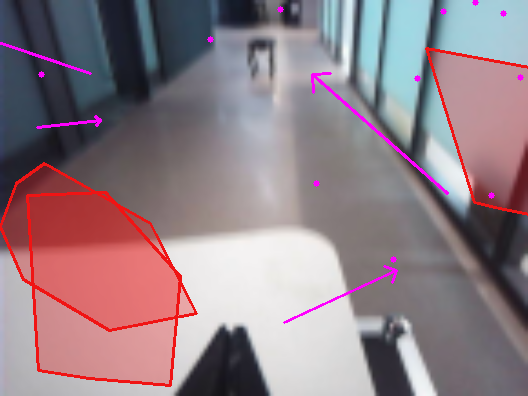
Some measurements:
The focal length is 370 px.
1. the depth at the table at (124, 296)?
about 0.34 m
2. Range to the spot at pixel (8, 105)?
about 2.01 m
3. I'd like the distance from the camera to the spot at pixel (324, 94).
about 3.86 m
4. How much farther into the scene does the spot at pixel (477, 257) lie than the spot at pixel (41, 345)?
about 1.25 m
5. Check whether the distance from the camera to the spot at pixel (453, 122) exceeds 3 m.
no
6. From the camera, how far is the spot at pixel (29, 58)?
about 2.16 m
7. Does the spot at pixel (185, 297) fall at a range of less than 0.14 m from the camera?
no
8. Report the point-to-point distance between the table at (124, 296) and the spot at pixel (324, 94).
about 3.76 m
